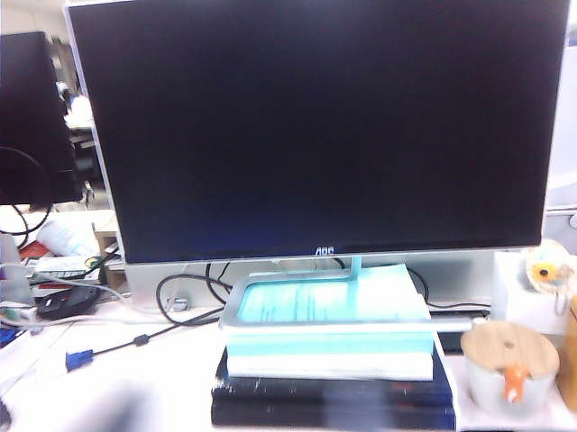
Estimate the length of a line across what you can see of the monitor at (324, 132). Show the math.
Real size ≈ 52.0 cm
Edge pixels: (97, 132), (552, 132)
Apparent size = 552 − 97 = 455 px
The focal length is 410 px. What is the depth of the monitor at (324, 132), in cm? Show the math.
Depth = focal length × real size / apparent size = 410 × 52.0 / 455 = 46.9 cm
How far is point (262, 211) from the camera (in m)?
0.513
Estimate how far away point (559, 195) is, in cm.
66.8
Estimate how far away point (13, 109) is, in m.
0.778
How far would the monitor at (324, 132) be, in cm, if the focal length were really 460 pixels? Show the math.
Depth = focal length × real size / apparent size = 460 × 52.0 / 455 = 52.6 cm
